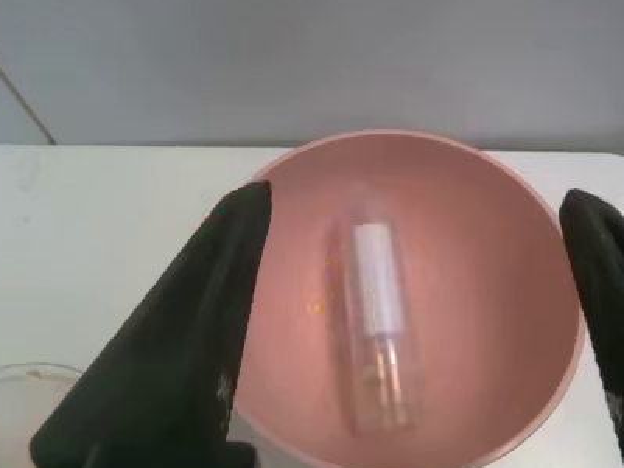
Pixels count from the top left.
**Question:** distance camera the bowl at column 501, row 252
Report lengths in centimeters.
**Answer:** 23.0 cm, roughly.

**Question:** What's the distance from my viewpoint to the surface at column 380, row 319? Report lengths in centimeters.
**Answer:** Looks like 22.3 cm.

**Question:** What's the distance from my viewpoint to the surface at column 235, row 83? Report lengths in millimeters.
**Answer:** Maybe 288 mm.

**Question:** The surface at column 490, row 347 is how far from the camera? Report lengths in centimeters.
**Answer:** 22.4 cm.

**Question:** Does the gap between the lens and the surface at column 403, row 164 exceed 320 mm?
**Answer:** no

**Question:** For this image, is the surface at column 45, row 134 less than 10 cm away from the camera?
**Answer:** no

